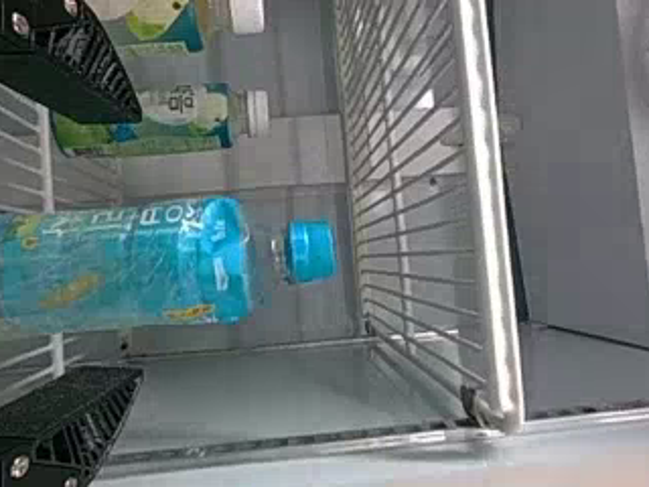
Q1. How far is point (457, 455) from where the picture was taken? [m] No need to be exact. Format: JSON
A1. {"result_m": 0.21}

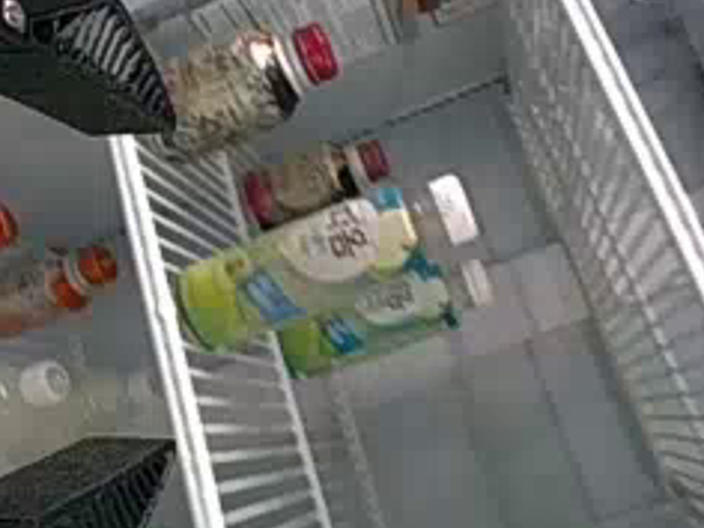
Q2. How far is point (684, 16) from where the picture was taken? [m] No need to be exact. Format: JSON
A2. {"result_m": 0.66}

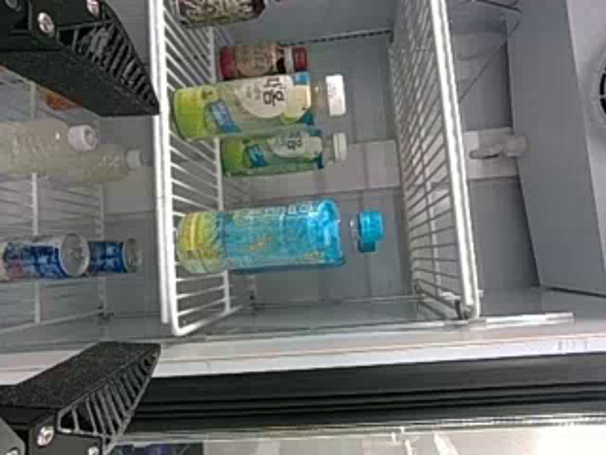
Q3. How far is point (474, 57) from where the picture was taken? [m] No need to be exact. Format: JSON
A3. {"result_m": 0.71}

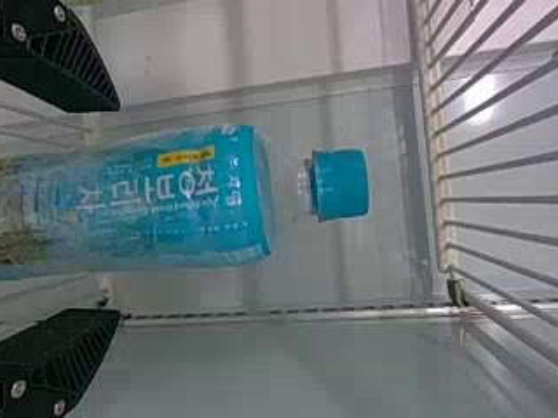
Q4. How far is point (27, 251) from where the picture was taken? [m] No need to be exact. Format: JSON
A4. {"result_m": 0.16}

